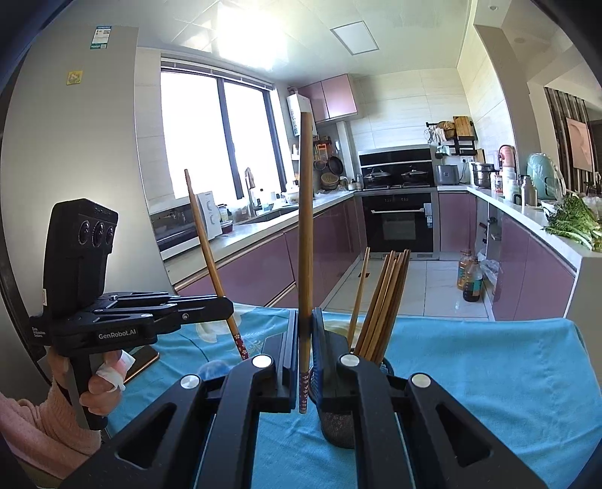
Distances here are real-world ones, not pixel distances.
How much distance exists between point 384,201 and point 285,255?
4.828 ft

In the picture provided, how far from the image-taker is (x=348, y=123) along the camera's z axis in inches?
101.48

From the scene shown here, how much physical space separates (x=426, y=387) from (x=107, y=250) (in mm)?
250

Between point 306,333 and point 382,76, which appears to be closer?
point 306,333

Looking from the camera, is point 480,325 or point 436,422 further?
point 480,325

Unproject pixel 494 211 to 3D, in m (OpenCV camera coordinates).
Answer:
(1.328, -0.337, 1.157)

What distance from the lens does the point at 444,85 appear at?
5.833ft

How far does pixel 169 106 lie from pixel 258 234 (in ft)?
4.134

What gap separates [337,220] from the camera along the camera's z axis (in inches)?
80.41

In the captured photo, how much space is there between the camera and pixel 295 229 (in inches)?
55.72

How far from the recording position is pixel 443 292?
166.0 cm

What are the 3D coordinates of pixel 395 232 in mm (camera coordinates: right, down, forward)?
(1002, -298, 2337)

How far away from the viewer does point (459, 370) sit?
0.251 m

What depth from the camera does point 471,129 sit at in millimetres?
1819

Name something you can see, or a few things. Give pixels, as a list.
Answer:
- mesh holder (339,425)

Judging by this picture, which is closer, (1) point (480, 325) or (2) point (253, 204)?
(1) point (480, 325)

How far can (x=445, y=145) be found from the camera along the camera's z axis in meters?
2.070

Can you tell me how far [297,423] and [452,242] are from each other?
242.0cm
